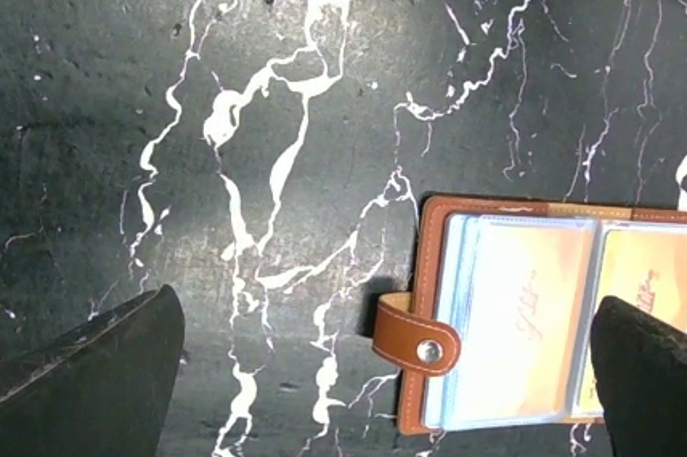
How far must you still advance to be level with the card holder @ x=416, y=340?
0.053 meters.
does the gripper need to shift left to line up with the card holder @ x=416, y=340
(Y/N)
N.
